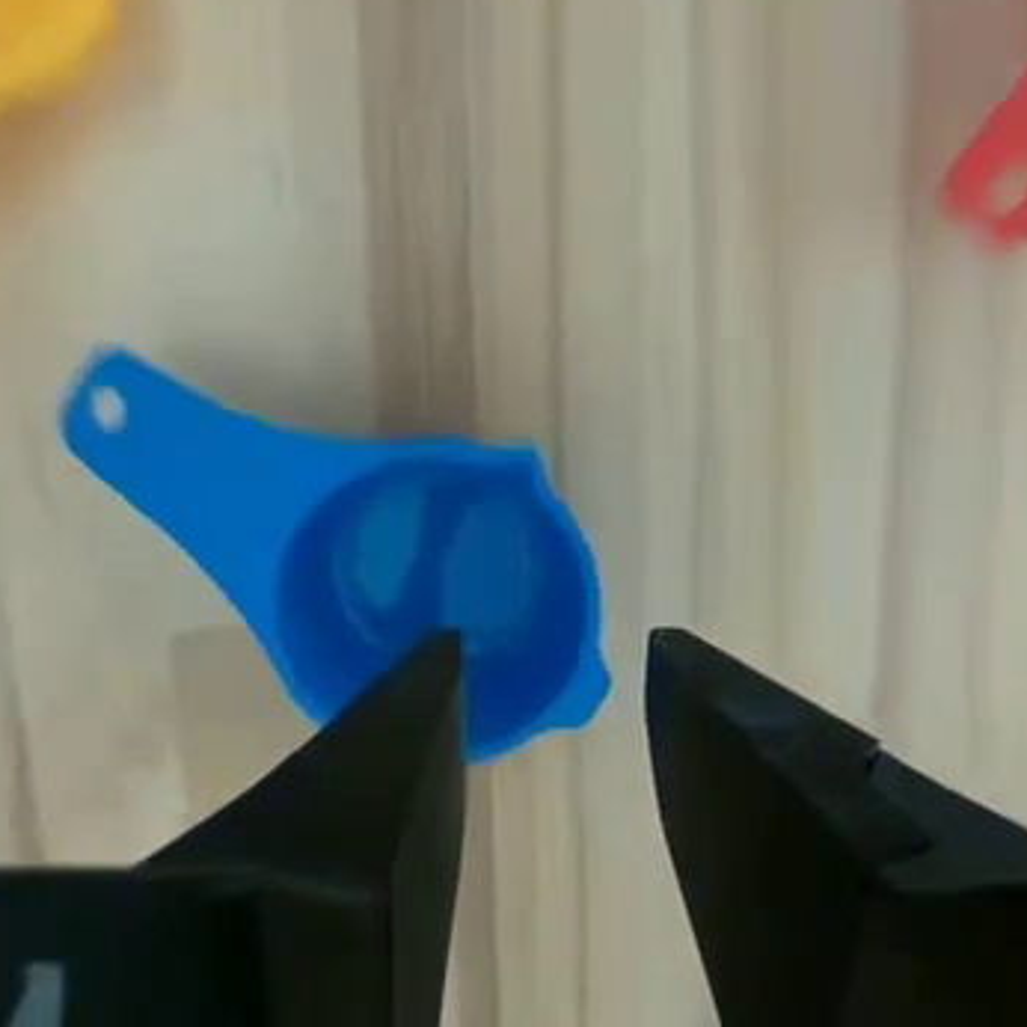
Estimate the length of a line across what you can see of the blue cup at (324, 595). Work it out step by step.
True span: about 6.6 cm
Opposite edges: (298, 707), (361, 441)
Span in pixels = sqrt((361 - 298)^2 + (707 - 441)^2) = 273 px
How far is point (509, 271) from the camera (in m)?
0.261
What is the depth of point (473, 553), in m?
0.259
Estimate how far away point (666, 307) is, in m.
0.264
